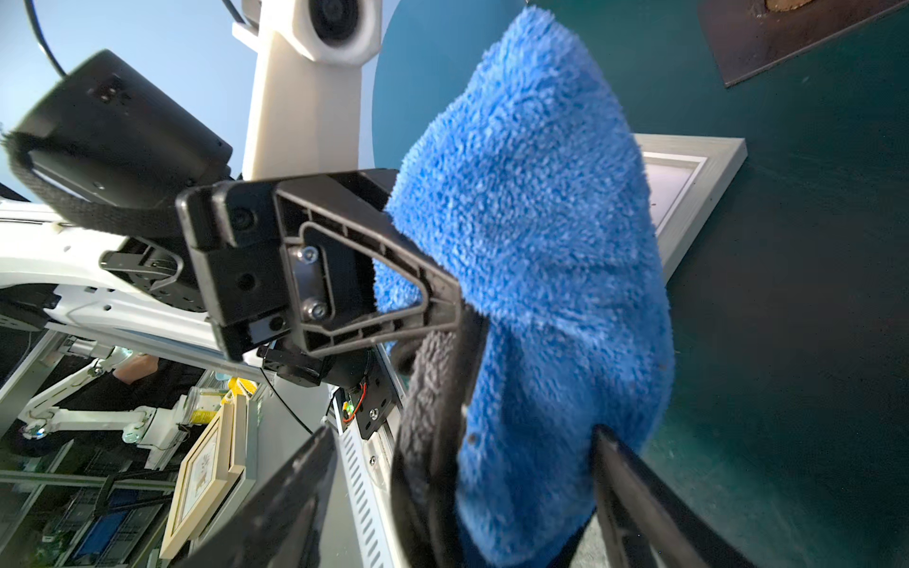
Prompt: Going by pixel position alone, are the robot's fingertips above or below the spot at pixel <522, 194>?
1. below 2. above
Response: 1

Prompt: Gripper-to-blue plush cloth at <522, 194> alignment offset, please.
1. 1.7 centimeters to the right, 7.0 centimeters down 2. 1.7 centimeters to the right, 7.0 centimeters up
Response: 2

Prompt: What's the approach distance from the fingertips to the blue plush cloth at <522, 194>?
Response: 1.8 centimeters.

